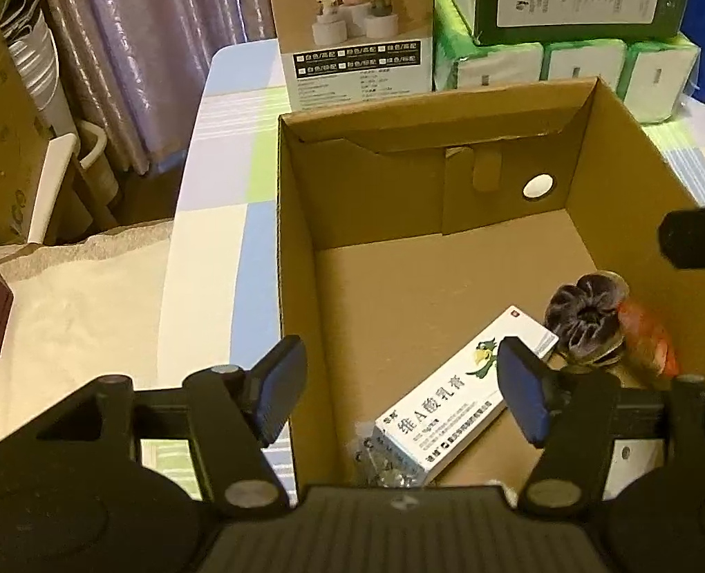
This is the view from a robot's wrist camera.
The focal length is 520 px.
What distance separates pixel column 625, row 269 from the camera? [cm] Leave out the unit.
32.2
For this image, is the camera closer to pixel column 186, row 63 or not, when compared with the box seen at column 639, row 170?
nope
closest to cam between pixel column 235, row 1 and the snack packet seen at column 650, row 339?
snack packet seen at column 650, row 339
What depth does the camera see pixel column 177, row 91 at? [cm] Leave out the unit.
150.2
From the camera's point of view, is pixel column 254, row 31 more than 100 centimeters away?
yep
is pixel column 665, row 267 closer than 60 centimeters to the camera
yep
